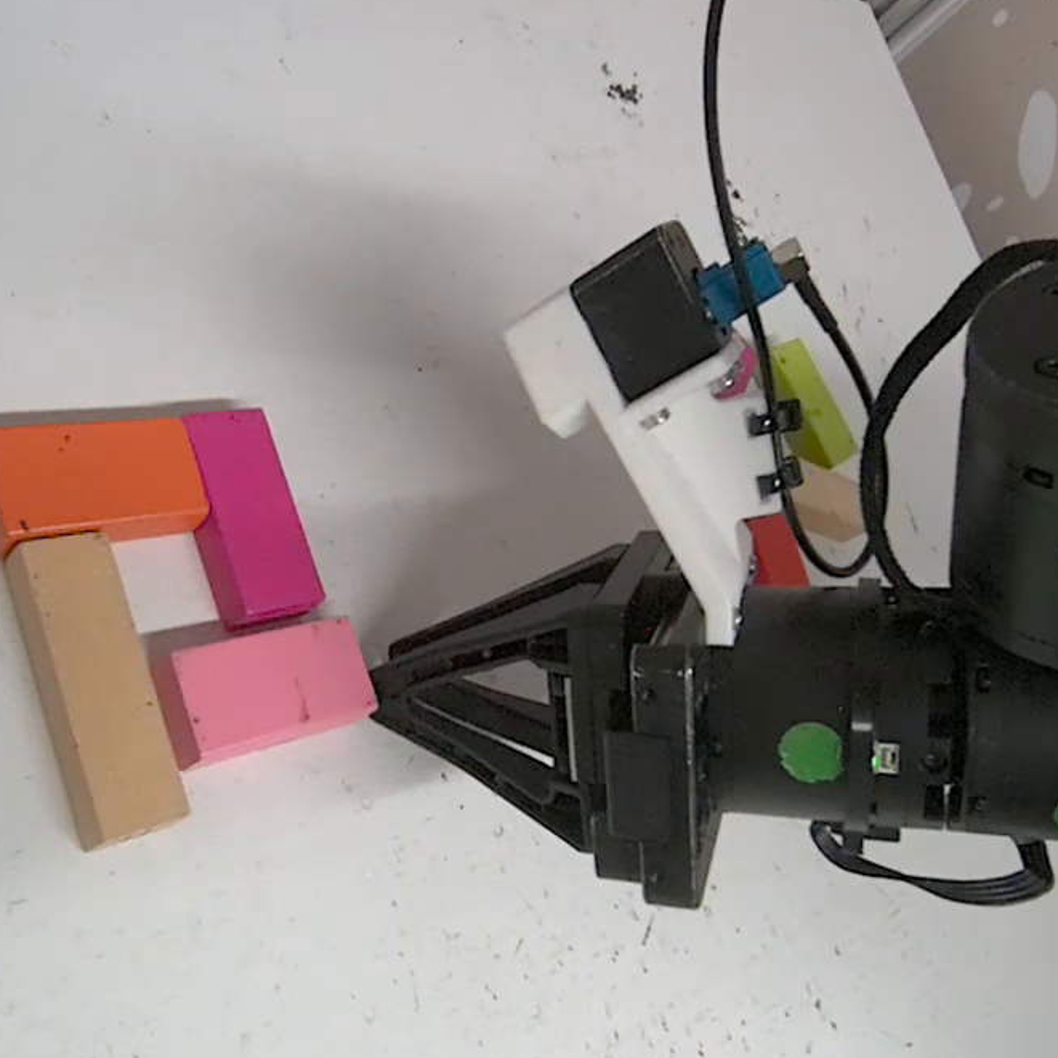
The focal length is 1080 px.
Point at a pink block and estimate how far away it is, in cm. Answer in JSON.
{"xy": [265, 579], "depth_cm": 31.2}
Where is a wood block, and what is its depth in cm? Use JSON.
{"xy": [72, 606], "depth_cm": 27.8}
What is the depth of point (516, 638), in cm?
29.3
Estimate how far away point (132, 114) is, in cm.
36.4
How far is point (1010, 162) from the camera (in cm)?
76.7
